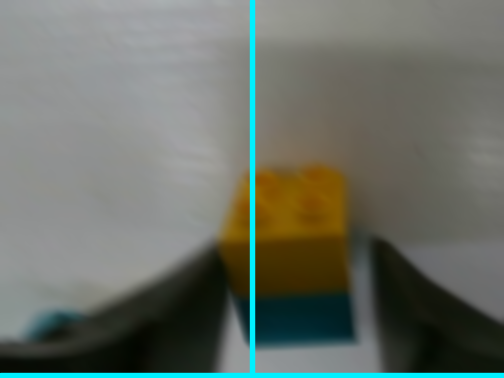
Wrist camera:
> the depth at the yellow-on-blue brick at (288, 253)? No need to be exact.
5 inches
